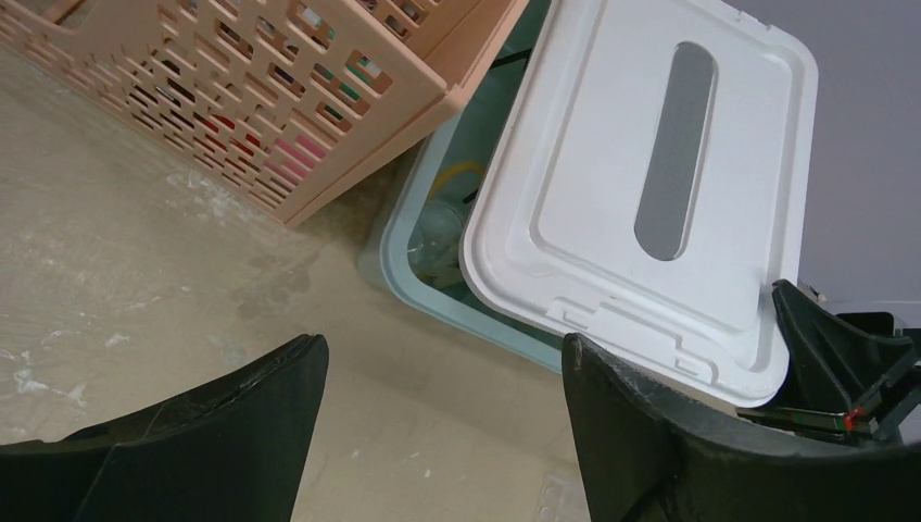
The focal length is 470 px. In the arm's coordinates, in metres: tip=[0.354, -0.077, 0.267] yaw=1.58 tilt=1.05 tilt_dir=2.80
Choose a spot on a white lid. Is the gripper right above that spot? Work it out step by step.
White lid: pixel (600, 141)
Where the gripper would land: (290, 332)
Gap right in the picture ≈ 0.133 m
Gap up in the picture ≈ 0.113 m
Picture right, in the arm's axes = (cos(yaw), sin(yaw)) = (cos(1.58), sin(1.58)) = (-0.009, 1.000)
Picture up, in the arm's axes = (-sin(yaw), cos(yaw)) = (-1.000, -0.009)
Move = gap right · picture right + gap up · picture up = 0.133 · (-0.009, 1.000) + 0.113 · (-1.000, -0.009) = (-0.114, 0.132) m
Goal = tip + move = (0.354, -0.077) + (-0.114, 0.132) = (0.240, 0.055) m
Length of the move = √((-0.114)² + 0.132²) = 0.174 m
Lined up (within 0.02 m)? 0.174 ≥ 0.02, so no
